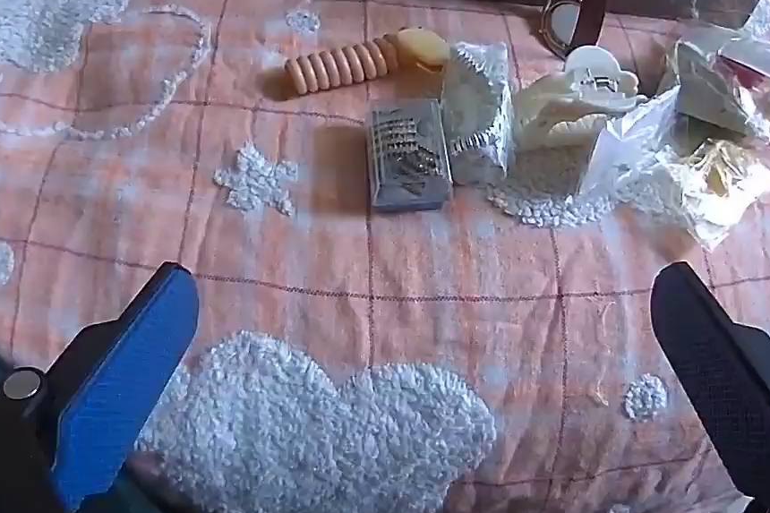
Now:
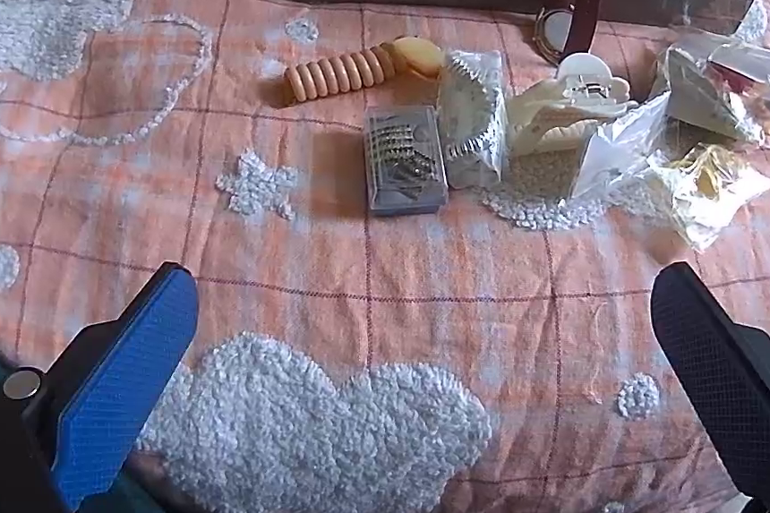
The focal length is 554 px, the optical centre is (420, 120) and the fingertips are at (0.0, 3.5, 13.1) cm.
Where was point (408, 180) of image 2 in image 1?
[411, 175]
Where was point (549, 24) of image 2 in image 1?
[556, 16]
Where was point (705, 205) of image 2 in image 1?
[714, 202]
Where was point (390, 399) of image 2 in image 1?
[392, 400]
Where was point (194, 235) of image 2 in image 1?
[192, 231]
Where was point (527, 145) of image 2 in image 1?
[534, 140]
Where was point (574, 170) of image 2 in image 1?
[581, 166]
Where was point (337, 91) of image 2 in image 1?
[339, 84]
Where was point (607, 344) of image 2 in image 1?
[614, 344]
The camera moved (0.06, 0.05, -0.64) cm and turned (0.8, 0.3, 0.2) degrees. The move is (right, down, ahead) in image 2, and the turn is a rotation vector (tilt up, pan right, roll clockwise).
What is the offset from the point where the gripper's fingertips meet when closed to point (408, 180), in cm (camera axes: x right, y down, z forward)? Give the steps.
Match in image 1: (411, 175)
Lens distortion: small
Corrected for the turn = (411, 175) rotated by (-0.8, -0.3, -0.2) degrees = (408, 183)
Disparity in y = 183 - 180 = 3 px, too small to triangulate
Estimated depth: about 22.5 cm
Right of the camera = (x - centre x) * depth / focal length = (408 - 420) * 22.5 / 554 = -0.5 cm
Down from the camera = (y - centre y) * depth / focal length = (180 - 120) * 22.5 / 554 = 2.4 cm
From the fingertips = (right, down, depth) - fingertips = (-0.5, 2.4, 22.5) - (0.0, 3.5, 13.1) = (-0.5, -1.1, 9.4) cm
If I closed now, would that point be between the fingertips? no
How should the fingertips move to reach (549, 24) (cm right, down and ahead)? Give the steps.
Match in image 1: (556, 16)
Lens distortion: small
Corrected for the turn = (556, 16) rotated by (-0.8, -0.3, -0.2) degrees = (552, 24)
Disparity in x = 552 - 549 = 3 px, too small to triangulate
Estimated depth: about 30.1 cm
Right of the camera: about 7.2 cm
Down from the camera: about -5.4 cm
From the fingertips = (right, down, depth) - fingertips = (7.2, -5.4, 30.1) - (0.0, 3.5, 13.1) = (7.2, -8.9, 17.0) cm
If I closed now, would that point be between the fingertips? no
